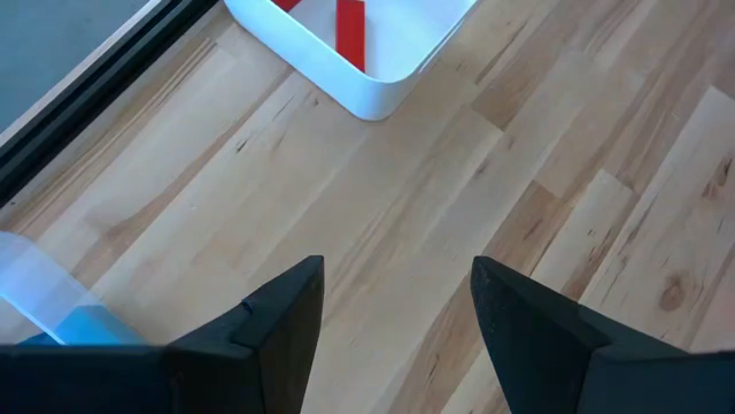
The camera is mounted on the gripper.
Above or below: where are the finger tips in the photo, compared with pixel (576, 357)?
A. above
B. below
A
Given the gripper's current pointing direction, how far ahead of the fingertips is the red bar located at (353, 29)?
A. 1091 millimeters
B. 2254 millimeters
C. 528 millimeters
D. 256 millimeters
D
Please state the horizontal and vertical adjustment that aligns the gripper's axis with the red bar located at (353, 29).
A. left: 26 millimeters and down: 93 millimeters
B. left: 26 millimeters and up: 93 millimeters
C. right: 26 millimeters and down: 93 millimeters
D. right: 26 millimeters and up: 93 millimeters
B
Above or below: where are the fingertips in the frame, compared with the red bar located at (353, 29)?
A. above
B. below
B
